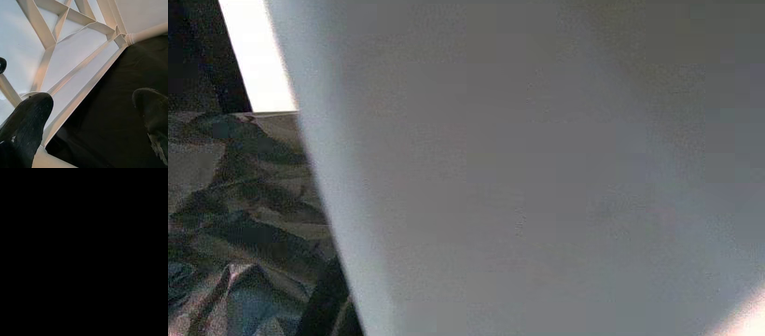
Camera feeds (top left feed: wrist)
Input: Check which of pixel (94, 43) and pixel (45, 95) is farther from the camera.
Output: Pixel (94, 43)
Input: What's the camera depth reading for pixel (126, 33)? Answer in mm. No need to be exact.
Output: About 557 millimeters
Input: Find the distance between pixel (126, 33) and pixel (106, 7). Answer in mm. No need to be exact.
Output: About 144 millimeters
